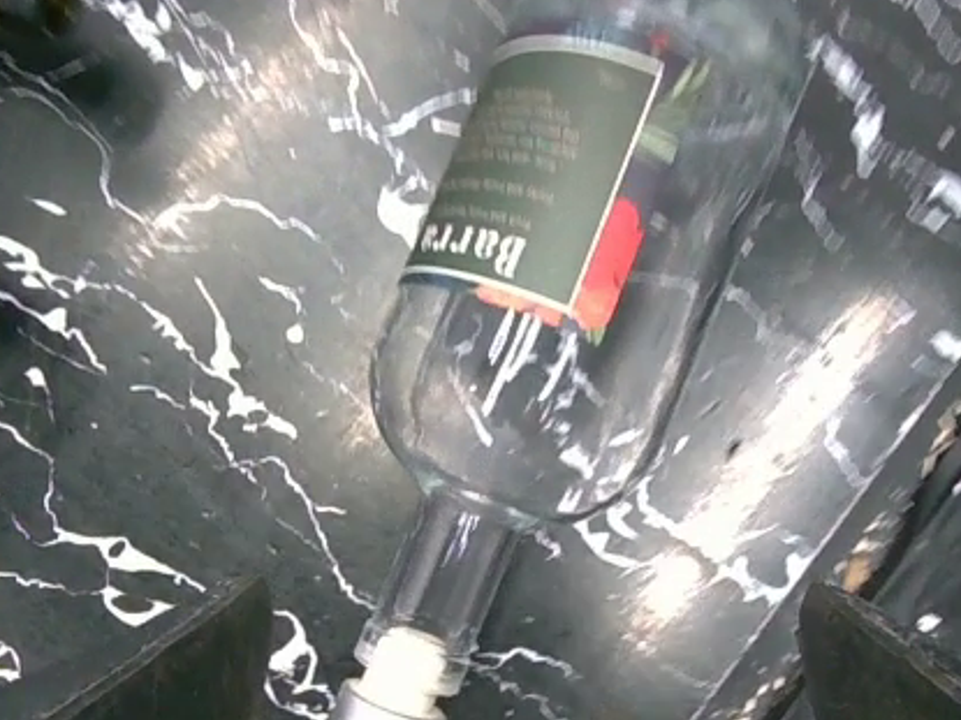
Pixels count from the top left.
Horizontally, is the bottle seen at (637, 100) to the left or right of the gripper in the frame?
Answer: Right
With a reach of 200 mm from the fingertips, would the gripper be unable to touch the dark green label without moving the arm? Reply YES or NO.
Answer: NO
